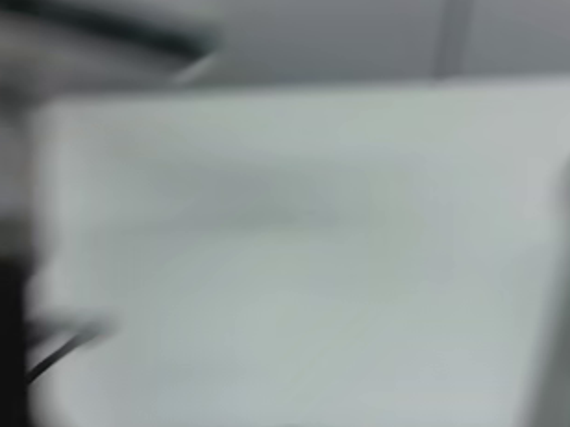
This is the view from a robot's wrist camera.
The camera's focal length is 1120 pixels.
Give me the direct distance from the spot at x=548, y=256 to the spot at x=263, y=426. Measure in inches. Roughly is fine.
8

Relative to the camera, is the spot at x=513, y=328 nearer than the spot at x=506, y=41?
yep

Please tell me the depth of the spot at x=245, y=298 as seen from the camera. Measure in inches. Roughly is fine.
24

Report the depth value at the spot at x=110, y=413. Measure in inches. Roughly is fine.
22

